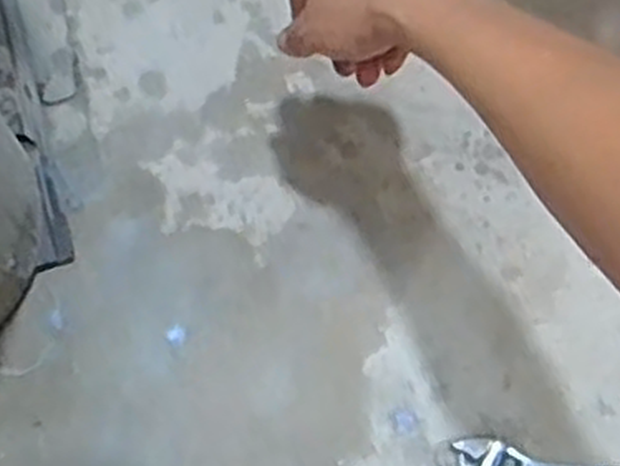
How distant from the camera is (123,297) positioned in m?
0.76

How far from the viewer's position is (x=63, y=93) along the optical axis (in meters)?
0.81

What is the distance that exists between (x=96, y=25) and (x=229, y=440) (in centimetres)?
36.3

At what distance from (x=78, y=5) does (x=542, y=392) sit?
0.50 m

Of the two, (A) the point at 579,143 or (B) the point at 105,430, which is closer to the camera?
(A) the point at 579,143

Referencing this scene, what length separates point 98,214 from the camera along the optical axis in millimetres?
781

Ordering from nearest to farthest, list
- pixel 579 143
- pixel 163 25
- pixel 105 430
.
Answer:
pixel 579 143 → pixel 105 430 → pixel 163 25

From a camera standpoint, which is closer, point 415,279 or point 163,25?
point 415,279

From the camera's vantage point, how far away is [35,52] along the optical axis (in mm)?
813

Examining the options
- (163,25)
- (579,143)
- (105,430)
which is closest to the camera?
(579,143)

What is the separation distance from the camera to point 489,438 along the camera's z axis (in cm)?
70.0

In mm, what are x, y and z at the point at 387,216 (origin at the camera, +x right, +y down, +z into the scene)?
(61, -13, 755)

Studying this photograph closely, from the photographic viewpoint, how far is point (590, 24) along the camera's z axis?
0.79 m

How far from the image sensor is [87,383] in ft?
2.45

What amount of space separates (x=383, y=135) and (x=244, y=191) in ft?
0.40

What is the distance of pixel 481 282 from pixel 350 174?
5.32 inches

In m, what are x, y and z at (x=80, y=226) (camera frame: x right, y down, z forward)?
(-0.181, -0.005, 0.777)

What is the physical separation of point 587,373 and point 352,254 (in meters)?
0.20

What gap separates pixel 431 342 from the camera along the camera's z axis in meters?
0.73

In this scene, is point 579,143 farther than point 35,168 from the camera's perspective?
No

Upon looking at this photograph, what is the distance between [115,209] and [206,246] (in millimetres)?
81

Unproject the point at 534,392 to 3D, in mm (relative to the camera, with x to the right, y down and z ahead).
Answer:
(169, 120, 711)

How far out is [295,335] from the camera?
740 millimetres
